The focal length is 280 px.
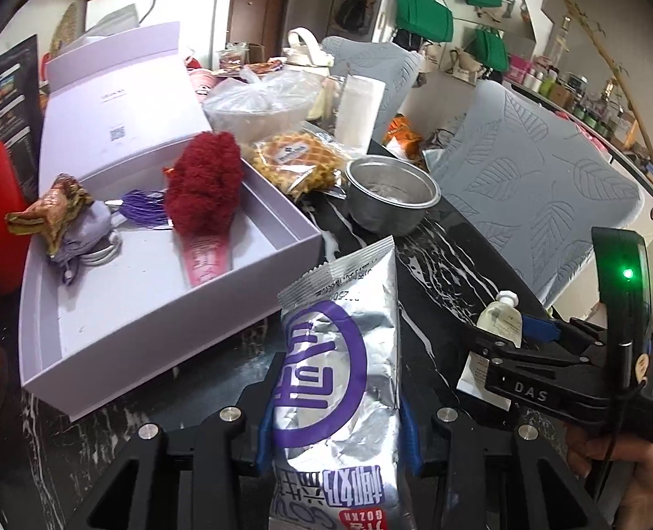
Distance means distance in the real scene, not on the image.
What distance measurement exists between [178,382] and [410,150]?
2032 millimetres

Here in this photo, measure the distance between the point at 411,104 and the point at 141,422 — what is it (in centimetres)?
238.5

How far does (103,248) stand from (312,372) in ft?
0.802

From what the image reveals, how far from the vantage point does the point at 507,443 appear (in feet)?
0.193

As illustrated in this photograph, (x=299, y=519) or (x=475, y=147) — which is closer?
(x=299, y=519)

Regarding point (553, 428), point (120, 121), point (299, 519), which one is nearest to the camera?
point (299, 519)

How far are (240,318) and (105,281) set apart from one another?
141 millimetres

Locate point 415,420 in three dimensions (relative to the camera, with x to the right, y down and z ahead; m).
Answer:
(0.027, 0.047, 0.073)

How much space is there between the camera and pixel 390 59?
56.8 centimetres

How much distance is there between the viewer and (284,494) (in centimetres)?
6.6

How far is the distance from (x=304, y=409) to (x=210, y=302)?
0.315 feet

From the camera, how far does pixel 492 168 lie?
1.618 ft

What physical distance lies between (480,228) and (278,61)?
519mm

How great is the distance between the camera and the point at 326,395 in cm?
8.3

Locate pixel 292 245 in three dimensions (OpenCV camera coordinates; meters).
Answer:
(-0.021, -0.012, 0.170)

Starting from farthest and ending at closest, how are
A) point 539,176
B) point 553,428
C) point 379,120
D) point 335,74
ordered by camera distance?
point 335,74
point 379,120
point 539,176
point 553,428

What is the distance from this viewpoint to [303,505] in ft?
0.205

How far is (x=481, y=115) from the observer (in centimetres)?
49.4

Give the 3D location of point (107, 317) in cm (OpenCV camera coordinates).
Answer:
(-17.4, 3.7, 17.0)

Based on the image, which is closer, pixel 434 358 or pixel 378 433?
pixel 378 433

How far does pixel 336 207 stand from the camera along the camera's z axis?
30.5cm

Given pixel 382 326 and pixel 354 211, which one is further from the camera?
pixel 354 211

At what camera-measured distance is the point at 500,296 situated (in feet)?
0.735
